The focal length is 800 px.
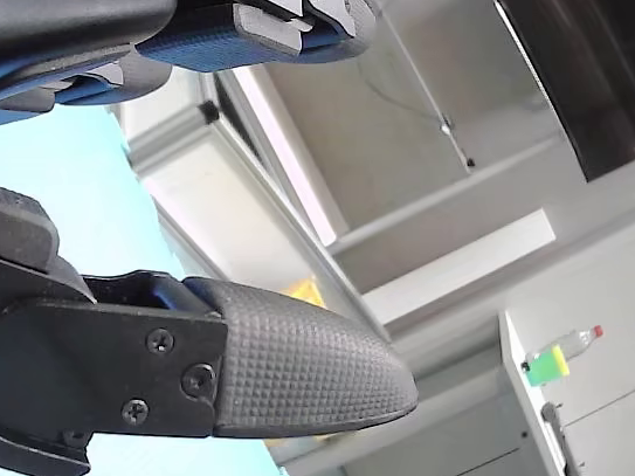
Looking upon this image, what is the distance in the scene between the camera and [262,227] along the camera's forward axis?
209.7 cm

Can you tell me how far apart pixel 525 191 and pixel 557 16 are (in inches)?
24.45

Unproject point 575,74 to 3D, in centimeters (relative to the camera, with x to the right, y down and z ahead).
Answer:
(82.0, -52.0, 228.9)

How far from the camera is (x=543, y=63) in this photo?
231.1cm

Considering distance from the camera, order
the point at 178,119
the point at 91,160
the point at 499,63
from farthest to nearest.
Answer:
1. the point at 499,63
2. the point at 178,119
3. the point at 91,160

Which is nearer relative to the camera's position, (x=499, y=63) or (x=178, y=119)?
(x=178, y=119)

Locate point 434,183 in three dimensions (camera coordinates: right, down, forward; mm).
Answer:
(388, -183, 2596)

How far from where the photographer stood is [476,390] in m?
1.575

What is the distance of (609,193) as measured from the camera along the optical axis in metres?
2.515

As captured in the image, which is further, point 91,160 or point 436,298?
point 436,298

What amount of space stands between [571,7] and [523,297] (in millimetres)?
940

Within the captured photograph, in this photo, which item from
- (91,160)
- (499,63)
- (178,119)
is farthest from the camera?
(499,63)

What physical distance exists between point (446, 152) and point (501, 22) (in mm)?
503

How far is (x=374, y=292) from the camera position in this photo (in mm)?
2667

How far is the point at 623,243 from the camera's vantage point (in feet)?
7.316

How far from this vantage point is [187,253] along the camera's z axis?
2116 millimetres

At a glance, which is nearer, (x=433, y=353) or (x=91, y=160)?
(x=91, y=160)

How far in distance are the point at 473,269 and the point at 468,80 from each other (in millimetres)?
636

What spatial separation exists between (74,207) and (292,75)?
90.30 inches

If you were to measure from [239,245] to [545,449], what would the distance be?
99.7 centimetres

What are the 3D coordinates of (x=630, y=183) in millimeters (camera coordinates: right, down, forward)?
(1085, -201, 2488)

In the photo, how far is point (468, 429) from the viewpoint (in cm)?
231.8

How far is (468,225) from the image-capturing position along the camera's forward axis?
2.620 meters
